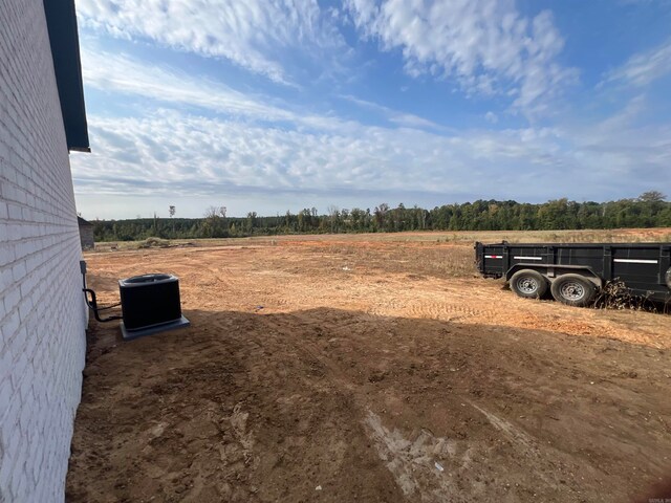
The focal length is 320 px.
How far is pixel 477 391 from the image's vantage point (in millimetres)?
3980

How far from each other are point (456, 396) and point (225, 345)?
3901 mm

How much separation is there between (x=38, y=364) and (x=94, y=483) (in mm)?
1551

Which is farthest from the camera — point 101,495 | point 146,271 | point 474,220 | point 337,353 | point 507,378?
point 474,220

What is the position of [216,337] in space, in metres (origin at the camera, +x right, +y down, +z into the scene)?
(-2.28, 1.66, 6.07)

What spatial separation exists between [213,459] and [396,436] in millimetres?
1792

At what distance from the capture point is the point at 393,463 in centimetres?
288

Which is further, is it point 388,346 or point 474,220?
point 474,220

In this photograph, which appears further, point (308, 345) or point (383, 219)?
point (383, 219)

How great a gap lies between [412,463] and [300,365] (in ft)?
7.65

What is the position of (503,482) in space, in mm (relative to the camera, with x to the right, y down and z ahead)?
(1401, 1925, 2639)

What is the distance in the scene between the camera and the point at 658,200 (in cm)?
6078

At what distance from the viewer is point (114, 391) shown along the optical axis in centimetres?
412

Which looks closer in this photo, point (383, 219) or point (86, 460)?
point (86, 460)

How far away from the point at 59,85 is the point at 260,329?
6.55 meters

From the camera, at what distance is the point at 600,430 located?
321 centimetres

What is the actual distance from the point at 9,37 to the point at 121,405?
12.2ft

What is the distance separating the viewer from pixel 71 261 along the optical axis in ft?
17.2

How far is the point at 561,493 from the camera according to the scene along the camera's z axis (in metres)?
2.54

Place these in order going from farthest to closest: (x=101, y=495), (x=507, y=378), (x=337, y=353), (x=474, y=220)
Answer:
(x=474, y=220) → (x=337, y=353) → (x=507, y=378) → (x=101, y=495)

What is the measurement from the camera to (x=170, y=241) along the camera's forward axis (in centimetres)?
4197

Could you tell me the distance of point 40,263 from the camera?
7.64ft

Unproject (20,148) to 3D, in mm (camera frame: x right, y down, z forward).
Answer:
(-2029, -665, 2041)
